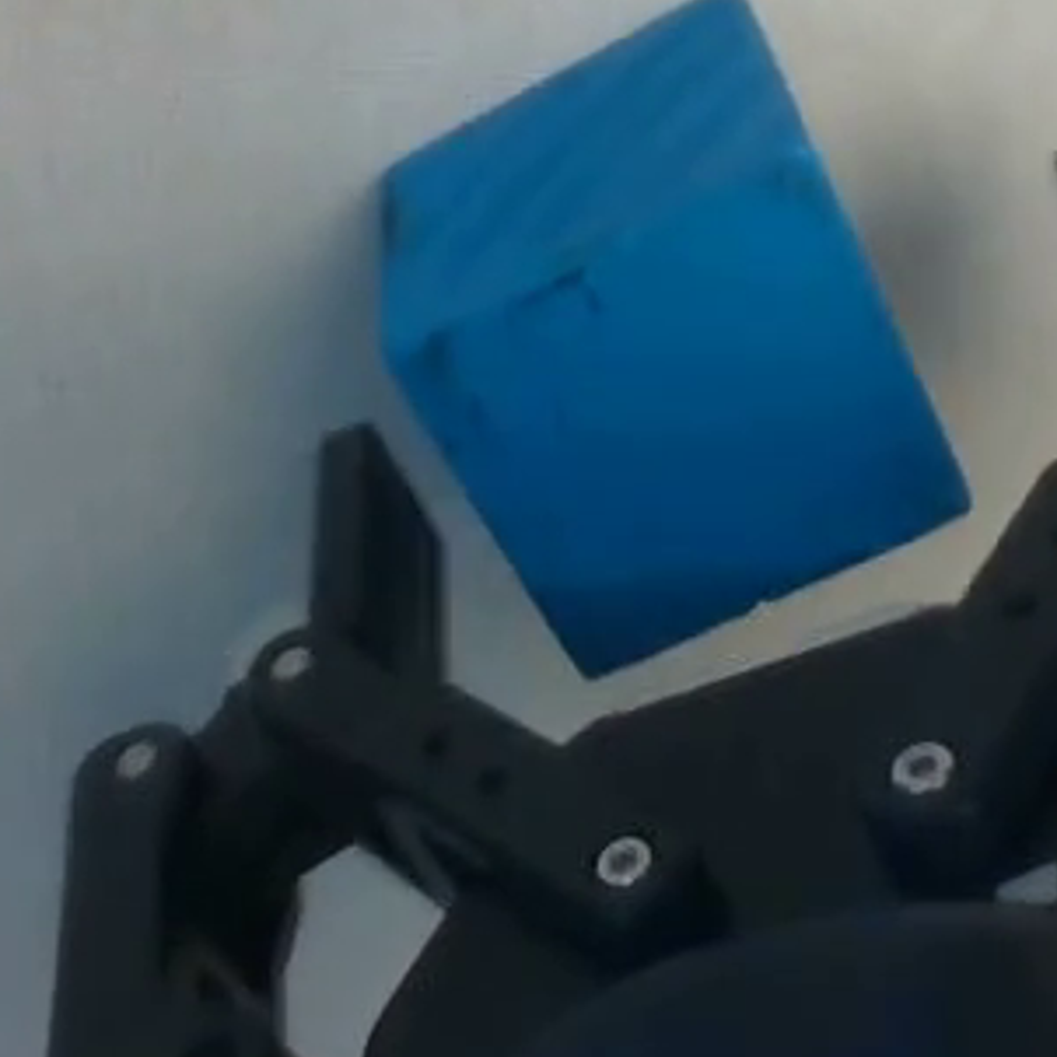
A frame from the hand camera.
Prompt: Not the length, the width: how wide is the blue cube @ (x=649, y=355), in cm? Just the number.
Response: 4.7

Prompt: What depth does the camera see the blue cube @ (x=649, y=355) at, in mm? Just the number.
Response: 218

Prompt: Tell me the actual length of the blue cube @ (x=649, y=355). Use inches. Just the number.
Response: 2.6

